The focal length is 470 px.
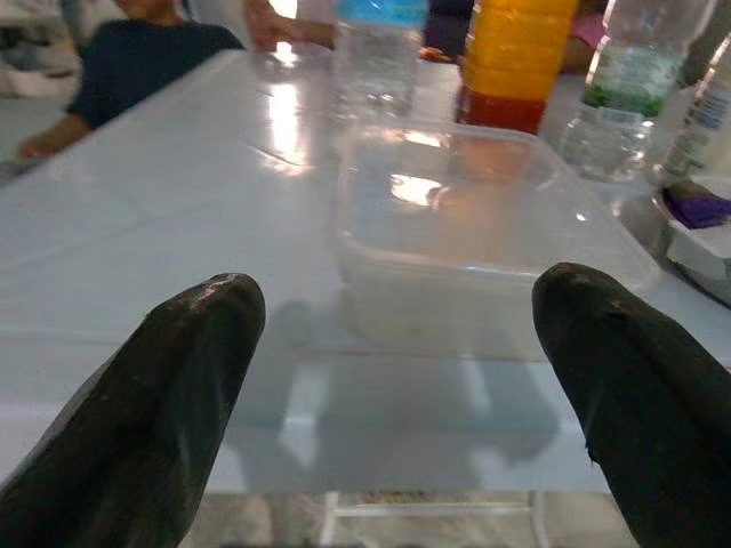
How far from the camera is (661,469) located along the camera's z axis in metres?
0.063

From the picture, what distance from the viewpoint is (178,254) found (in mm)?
225

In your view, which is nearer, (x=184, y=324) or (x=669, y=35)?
(x=184, y=324)

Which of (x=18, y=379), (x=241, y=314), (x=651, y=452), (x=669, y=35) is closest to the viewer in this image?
(x=651, y=452)

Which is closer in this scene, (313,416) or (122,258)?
(313,416)

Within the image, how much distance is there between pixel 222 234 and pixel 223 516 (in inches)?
31.10

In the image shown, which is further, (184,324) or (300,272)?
(300,272)

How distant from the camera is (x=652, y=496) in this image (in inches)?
2.56

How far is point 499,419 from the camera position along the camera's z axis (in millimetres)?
159

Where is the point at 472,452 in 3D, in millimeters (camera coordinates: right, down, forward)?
(36, 63, 162)

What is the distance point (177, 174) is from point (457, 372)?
234 millimetres

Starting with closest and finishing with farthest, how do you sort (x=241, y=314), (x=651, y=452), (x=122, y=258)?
(x=651, y=452) < (x=241, y=314) < (x=122, y=258)

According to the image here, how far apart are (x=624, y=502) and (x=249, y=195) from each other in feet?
0.859

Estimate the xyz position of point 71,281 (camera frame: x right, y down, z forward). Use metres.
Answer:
(-0.129, 0.004, 0.199)

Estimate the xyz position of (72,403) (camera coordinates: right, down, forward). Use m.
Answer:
(-0.043, 0.019, 0.066)

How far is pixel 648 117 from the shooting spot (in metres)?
0.342

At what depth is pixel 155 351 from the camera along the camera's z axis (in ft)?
0.216

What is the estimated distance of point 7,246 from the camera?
0.217m

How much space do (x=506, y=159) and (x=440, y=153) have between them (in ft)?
0.144

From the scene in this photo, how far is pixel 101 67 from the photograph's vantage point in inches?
37.30

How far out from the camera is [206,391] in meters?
0.074

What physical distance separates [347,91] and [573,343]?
289 millimetres

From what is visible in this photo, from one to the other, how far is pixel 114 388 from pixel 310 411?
10.0 cm
